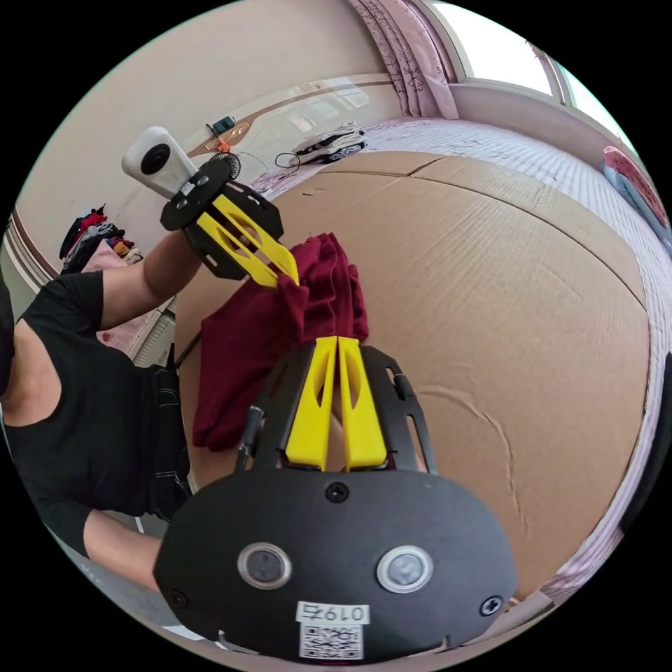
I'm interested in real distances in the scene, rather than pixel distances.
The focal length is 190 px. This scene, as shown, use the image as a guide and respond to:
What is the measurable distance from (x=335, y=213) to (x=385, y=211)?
17.0 cm

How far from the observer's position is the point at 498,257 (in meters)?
0.28

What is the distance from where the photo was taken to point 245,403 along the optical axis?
11.19 inches

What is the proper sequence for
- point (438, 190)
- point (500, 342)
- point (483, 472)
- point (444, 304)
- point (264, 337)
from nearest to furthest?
point (483, 472) < point (500, 342) < point (444, 304) < point (264, 337) < point (438, 190)

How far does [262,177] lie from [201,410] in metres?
1.99

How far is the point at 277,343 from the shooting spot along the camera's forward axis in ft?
1.03

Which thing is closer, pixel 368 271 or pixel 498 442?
pixel 498 442

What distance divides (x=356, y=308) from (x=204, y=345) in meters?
0.39

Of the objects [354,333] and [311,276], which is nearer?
[354,333]

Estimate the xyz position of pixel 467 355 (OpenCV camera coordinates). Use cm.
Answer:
(18.4, 2.0, 23.5)

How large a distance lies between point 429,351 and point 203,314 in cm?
65.7

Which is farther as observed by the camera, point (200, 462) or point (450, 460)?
point (200, 462)

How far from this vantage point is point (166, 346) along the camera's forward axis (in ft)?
4.73

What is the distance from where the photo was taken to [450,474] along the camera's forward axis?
177mm

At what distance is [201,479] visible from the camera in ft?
0.94

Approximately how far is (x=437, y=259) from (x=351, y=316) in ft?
0.70

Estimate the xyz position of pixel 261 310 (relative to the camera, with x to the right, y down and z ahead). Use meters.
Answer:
(-0.154, -0.064, 0.385)

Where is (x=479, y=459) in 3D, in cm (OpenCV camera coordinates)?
(17.5, 14.4, 17.1)

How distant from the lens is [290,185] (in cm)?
99.6

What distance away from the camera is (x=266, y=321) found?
1.182 ft

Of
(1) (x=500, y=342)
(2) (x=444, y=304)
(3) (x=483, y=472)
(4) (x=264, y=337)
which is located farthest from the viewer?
(4) (x=264, y=337)

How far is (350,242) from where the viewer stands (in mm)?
440

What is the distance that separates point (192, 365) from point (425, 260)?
2.140 feet
